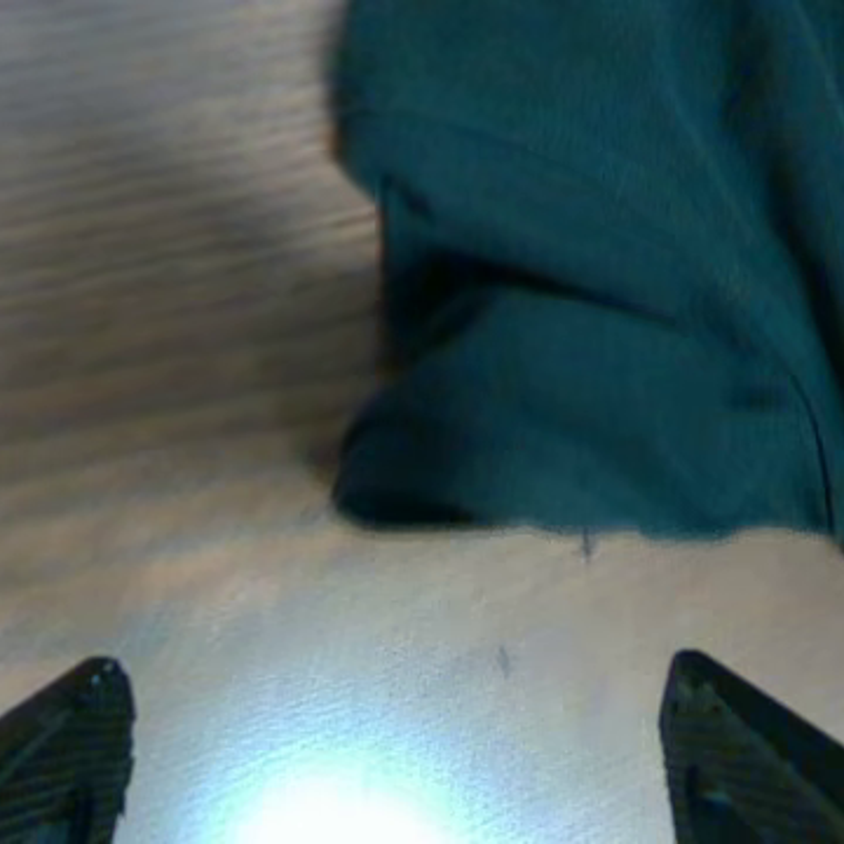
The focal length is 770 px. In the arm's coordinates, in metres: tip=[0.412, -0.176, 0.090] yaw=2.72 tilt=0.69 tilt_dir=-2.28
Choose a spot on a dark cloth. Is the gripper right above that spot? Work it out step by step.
Dark cloth: at (753, 209)
Where the gripper would land: (284, 634)
Error right in the image ≈ 0.116 m
Error up in the image ≈ 0.110 m
Image right, in the arm's axes = (cos(yaw), sin(yaw)) = (cos(2.72), sin(2.72)) = (-0.912, 0.409)
Image up, in the arm's axes = (-sin(yaw), cos(yaw)) = (-0.409, -0.912)
Move = error right × image right + error up × image up = 0.116 × (-0.912, 0.409) + 0.110 × (-0.409, -0.912) = (-0.151, -0.053) m
Target = tip + move = (0.412, -0.176) + (-0.151, -0.053) = (0.261, -0.229) m
Length of the move = √((-0.151)² + (-0.053)²) = 0.160 m
Lined up (within 0.02 m)? 0.160 ≥ 0.02, so no
